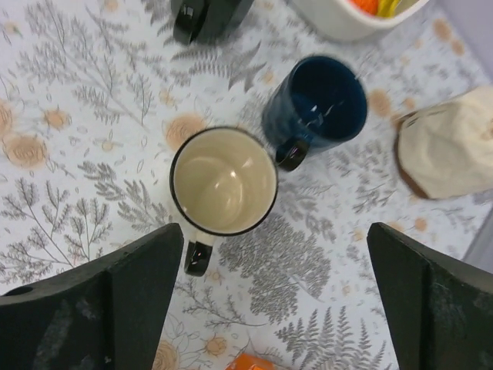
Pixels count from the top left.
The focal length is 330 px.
- Would the handle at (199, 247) lead if the dark blue mug and the handle got reeled in toward the camera together?
- yes
- If a sonar at the camera pinged, whose echo would come back first, the dark blue mug or the handle?
- the handle
- Relative to the handle, is a leftward gripper move in the camera view a move away from or toward it?
- toward
- Swiping on a touchscreen showing this image from the handle straight over to the dark blue mug, would the swipe go right or left?
- right
- In image coordinates where y increases downward, which object has the bigger y value: the handle or the dark blue mug?
- the handle
